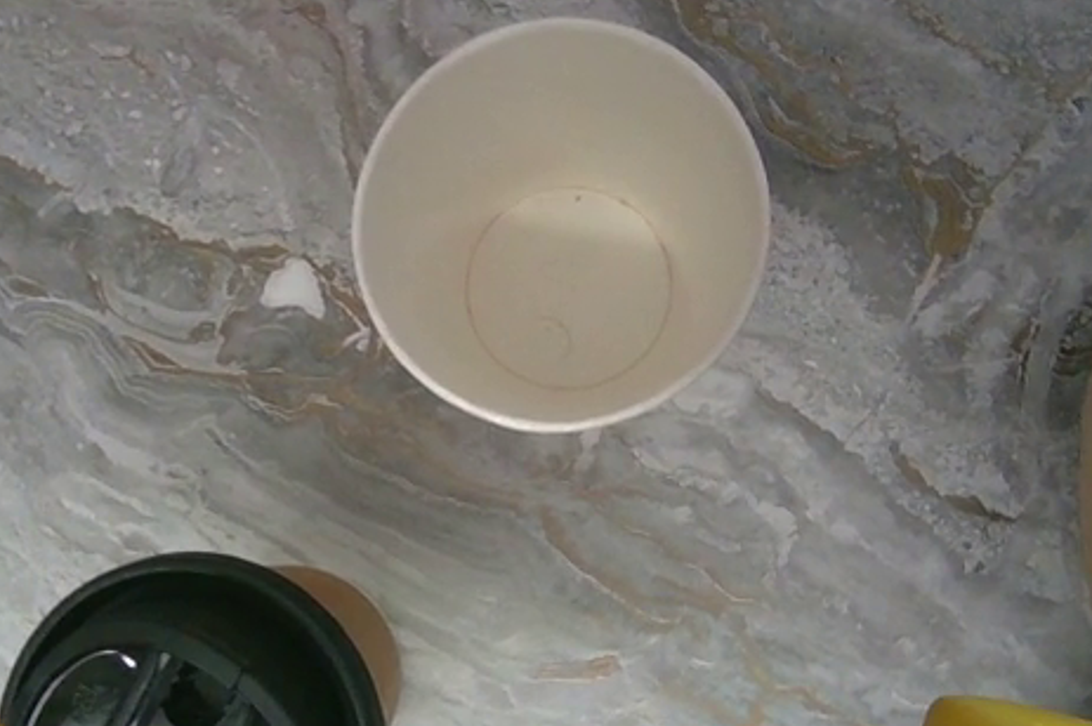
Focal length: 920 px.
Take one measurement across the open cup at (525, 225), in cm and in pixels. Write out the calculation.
Real size ≈ 8.7 cm
Endpoints: (354, 225), (767, 225)
Size in the image = 767 - 354 = 413 px
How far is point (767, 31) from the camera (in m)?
0.279
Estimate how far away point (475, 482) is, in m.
0.286
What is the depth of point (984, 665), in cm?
26.3
